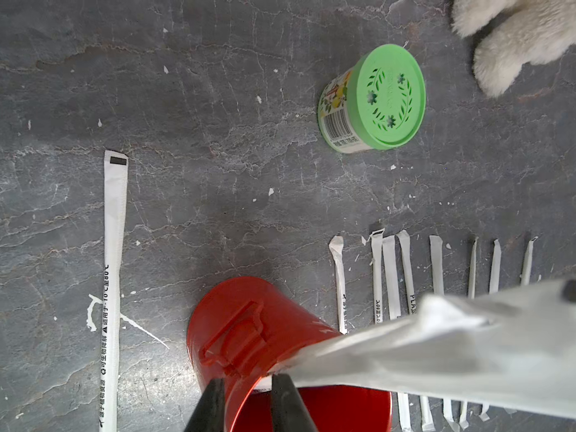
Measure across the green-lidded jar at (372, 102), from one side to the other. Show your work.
Real size ~ 6.7 cm
Opposite edges: (348, 70), (403, 143)
Apparent size = sqrt((403 - 348)**2 + (143 - 70)**2) = 91 px
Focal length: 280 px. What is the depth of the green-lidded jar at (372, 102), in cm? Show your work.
Depth = focal length * real size / apparent size = 280 * 6.7 / 91 = 20.6 cm
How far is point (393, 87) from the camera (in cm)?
20.9
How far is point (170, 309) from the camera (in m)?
0.215
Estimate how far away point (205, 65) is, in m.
0.207
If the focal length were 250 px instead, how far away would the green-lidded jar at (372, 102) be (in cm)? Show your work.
Depth = focal length * real size / apparent size = 250 * 6.7 / 91 = 18.4 cm
